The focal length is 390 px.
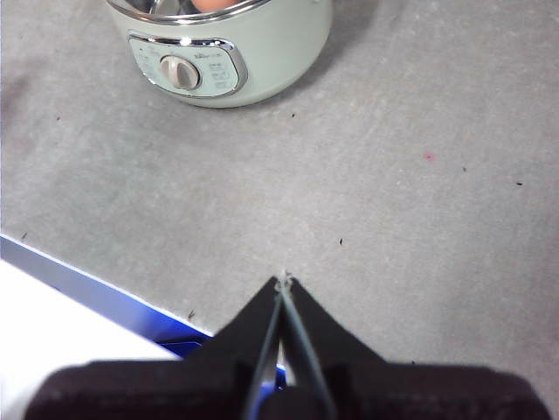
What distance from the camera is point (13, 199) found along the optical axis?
45.1 centimetres

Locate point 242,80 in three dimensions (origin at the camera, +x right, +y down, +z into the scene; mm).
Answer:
(-45, -130, 401)

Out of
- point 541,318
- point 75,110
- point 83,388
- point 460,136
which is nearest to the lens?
point 83,388

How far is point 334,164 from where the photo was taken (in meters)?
0.426

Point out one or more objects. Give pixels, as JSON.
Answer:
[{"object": "egg", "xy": [213, 4]}]

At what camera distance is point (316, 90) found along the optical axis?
0.468 m

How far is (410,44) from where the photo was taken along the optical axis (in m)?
0.480

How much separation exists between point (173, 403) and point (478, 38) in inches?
21.03

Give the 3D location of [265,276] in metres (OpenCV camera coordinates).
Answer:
(-0.021, 0.067, 0.384)

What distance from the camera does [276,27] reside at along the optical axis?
0.374 m

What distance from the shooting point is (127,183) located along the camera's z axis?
17.51 inches

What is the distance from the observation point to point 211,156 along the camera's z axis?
1.470 ft

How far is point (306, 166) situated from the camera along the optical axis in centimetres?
42.9

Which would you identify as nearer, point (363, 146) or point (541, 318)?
point (541, 318)

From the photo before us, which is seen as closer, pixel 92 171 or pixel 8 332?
pixel 8 332

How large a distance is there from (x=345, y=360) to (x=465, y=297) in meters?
0.316

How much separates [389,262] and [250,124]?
221 mm

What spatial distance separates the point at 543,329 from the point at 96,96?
547 mm
